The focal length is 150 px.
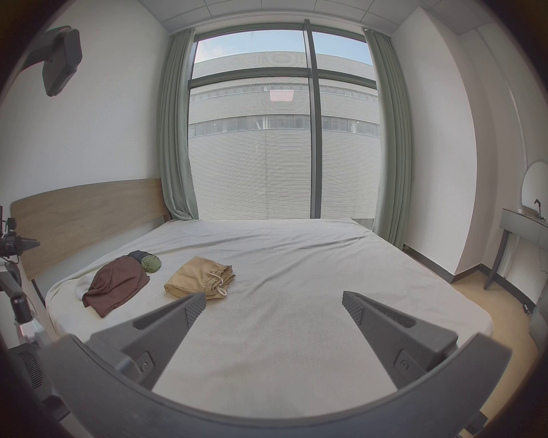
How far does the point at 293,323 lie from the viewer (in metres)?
0.371

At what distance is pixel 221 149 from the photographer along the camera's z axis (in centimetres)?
143.1

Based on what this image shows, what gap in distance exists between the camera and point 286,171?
1509 millimetres

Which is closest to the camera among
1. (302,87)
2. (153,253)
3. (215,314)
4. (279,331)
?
(279,331)

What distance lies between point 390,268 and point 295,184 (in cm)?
118.9

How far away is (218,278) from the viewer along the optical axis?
51.5 cm

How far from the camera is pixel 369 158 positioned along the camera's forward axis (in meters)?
1.347

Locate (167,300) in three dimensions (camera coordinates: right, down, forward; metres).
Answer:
(-0.389, 0.298, 0.427)

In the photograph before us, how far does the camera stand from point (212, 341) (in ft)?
1.014

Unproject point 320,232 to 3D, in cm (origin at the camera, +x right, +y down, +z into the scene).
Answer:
(35.8, 10.1, 108.6)

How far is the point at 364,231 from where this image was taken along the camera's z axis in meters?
1.073

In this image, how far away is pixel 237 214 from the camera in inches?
62.95

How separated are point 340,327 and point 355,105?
1.909 metres

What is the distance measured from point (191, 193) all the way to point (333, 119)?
168.9cm

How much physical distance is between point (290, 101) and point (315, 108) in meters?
0.299

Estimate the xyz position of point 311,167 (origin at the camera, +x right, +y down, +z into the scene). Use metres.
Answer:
(0.401, -0.546, 1.475)

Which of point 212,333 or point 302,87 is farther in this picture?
point 302,87

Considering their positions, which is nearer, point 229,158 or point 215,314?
point 215,314

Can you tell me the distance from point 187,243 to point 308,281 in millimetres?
805

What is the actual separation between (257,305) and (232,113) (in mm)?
1714

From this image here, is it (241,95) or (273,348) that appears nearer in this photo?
(273,348)

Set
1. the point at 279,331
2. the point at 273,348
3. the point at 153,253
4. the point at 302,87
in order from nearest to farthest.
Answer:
the point at 273,348, the point at 279,331, the point at 153,253, the point at 302,87

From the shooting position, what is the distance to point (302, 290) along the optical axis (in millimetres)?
507
